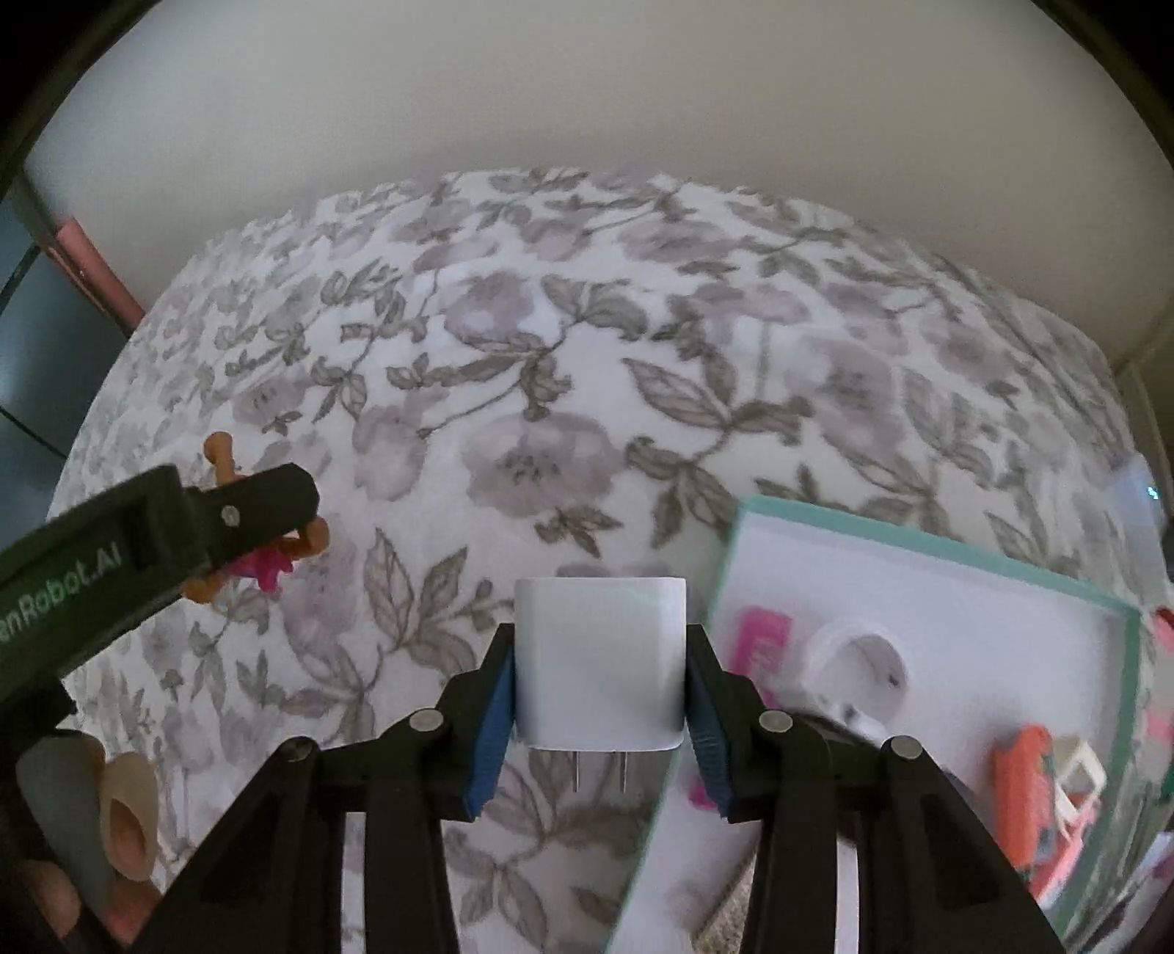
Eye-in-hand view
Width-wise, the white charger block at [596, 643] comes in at 4.0 cm.
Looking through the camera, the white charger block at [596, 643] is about 10.1 cm away.
